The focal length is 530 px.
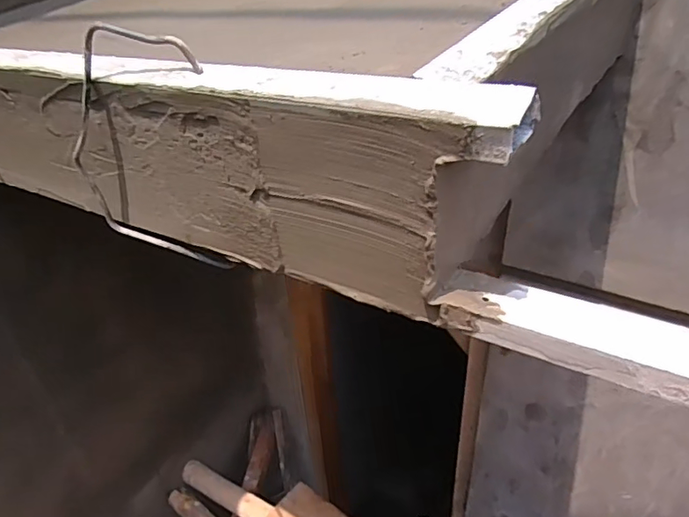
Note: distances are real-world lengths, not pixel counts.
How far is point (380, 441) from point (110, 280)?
194.9 cm

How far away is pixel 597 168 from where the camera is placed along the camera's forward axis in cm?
74.0

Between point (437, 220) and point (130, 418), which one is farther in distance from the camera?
point (130, 418)

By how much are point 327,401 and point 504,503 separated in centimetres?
52.0

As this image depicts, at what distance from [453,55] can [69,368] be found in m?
0.999

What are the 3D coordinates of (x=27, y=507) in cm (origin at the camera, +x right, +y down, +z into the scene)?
(-61.8, 48.6, 96.9)

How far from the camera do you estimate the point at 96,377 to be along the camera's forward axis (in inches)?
42.92

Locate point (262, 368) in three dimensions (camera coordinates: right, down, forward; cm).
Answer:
(-24.3, 32.3, 152.9)

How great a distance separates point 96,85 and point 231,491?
1.227 metres

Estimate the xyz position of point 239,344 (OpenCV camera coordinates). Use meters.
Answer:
(-0.296, 0.240, 1.458)

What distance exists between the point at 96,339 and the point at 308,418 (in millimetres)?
704

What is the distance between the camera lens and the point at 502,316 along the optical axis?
28.8cm

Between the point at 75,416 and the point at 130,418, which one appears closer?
the point at 75,416

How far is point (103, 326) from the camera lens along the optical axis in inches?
42.39

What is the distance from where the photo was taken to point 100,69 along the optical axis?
0.363 meters

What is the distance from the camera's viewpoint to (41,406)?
0.962m

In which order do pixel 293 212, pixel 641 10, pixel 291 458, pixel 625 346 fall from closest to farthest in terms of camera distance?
pixel 625 346 → pixel 293 212 → pixel 641 10 → pixel 291 458

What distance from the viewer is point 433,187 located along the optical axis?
26.0cm

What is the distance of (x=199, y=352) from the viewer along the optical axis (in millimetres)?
1362

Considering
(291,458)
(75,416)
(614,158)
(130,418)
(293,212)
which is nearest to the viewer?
(293,212)

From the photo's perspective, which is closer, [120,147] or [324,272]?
[324,272]

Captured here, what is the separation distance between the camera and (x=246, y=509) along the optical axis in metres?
1.301

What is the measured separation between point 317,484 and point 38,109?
4.867 ft
